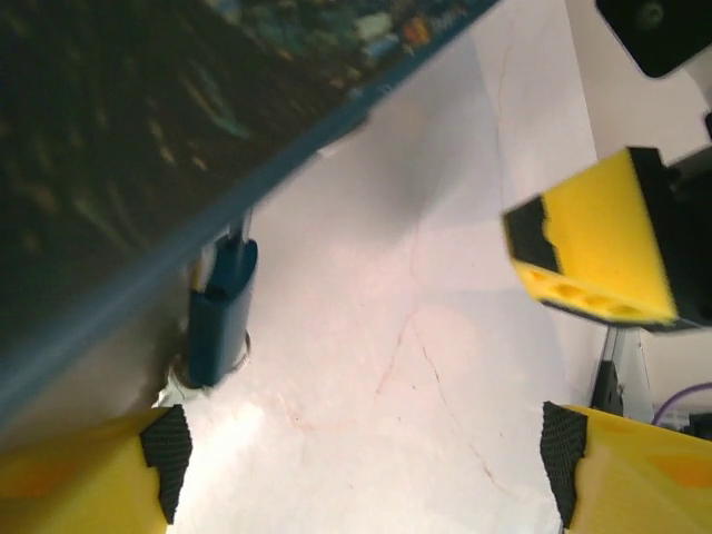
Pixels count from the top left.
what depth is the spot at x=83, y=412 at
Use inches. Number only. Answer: 3.6
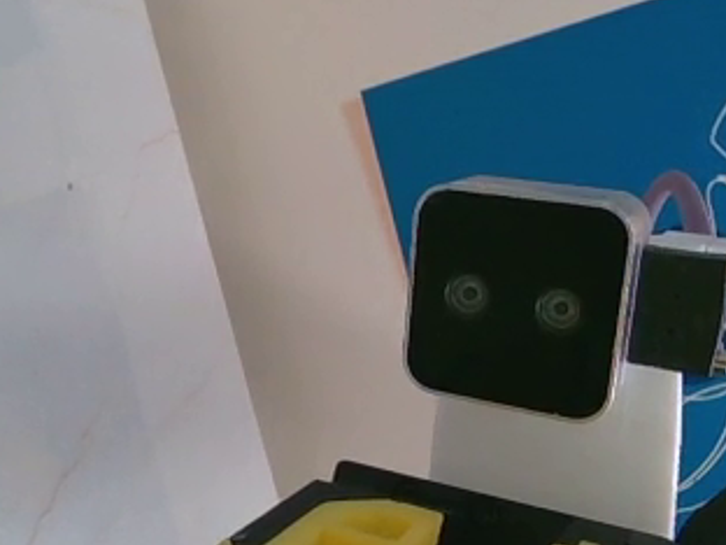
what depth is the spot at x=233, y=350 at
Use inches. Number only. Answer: 26.1
